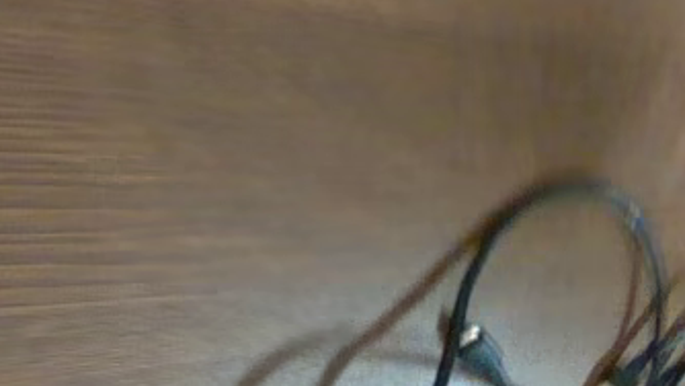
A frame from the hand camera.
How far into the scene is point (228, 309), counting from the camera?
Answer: The depth is 248 mm.
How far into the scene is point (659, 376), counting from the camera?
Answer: The depth is 389 mm.
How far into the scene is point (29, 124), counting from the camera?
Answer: The depth is 208 mm.
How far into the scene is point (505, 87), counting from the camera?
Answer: The depth is 305 mm.
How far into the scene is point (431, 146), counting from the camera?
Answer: The depth is 288 mm.
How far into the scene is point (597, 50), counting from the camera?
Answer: The depth is 332 mm.
